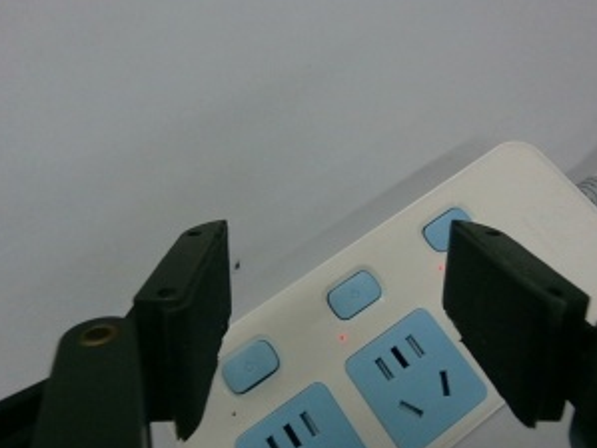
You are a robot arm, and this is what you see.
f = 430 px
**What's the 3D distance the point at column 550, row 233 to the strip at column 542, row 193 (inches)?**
0.6 in

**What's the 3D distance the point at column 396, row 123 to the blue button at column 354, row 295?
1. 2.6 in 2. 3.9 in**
2.

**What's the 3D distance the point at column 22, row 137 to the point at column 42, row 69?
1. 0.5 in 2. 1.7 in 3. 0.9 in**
2.

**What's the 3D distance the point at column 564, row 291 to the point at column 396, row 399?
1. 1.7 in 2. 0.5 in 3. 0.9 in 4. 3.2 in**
4.

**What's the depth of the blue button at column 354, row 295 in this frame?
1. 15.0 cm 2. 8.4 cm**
1.

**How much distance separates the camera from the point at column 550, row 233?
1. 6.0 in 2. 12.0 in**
1.

